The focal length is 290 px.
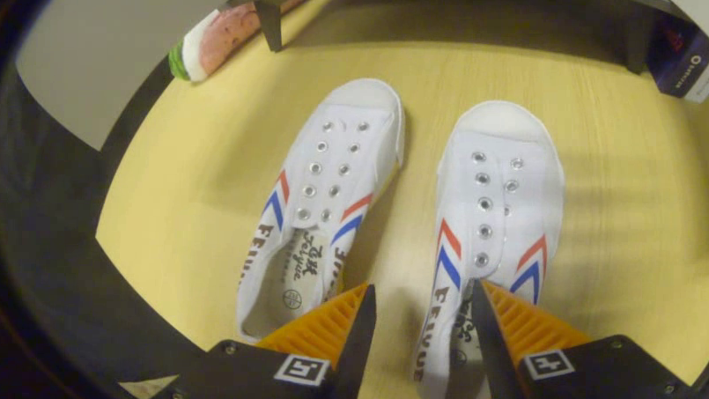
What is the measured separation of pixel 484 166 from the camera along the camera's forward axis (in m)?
0.16

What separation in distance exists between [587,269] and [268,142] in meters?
0.30

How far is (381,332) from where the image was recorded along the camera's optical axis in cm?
17.8

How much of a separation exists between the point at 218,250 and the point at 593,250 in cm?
31.0

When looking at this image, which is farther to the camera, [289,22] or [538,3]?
[289,22]

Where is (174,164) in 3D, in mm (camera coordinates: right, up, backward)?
(-241, 44, -319)

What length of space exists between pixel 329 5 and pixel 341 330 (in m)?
0.48

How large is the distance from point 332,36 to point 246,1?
0.13 meters

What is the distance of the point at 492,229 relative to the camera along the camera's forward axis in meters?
0.14

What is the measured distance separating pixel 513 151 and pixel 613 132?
123 millimetres

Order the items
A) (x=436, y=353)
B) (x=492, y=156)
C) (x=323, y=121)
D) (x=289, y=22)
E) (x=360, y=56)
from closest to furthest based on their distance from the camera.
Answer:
1. (x=436, y=353)
2. (x=492, y=156)
3. (x=323, y=121)
4. (x=360, y=56)
5. (x=289, y=22)

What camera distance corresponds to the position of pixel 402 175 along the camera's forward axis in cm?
21.2

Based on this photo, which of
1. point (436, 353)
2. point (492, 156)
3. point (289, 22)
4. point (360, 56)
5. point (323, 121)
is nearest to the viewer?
point (436, 353)

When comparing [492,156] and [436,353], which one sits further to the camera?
[492,156]

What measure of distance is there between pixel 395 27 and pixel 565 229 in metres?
0.31

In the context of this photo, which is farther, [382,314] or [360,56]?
[360,56]

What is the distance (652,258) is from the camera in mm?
119

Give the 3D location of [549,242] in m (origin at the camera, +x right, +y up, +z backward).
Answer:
(0.112, -0.032, -0.137)

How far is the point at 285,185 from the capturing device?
18.8 centimetres

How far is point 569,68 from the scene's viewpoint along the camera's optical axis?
0.19 meters

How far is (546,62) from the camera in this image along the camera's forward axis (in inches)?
8.03

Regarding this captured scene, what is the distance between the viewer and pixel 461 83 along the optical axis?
226 mm

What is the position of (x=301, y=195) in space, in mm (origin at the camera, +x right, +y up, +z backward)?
(-35, 3, -184)
